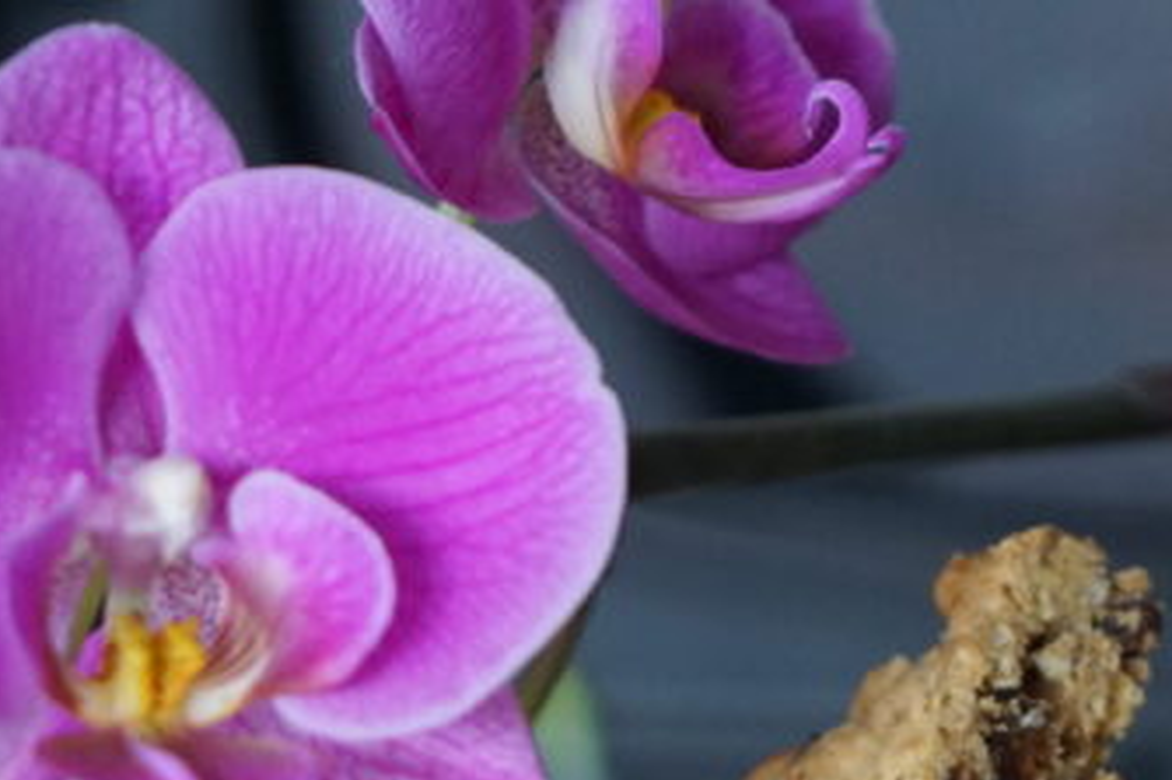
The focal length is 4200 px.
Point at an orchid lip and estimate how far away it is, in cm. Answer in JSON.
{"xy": [159, 610], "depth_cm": 35.0}
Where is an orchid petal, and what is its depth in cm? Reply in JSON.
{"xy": [397, 417], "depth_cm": 35.1}
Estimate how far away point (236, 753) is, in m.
0.35
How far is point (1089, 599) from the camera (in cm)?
37.8
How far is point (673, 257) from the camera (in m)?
0.37
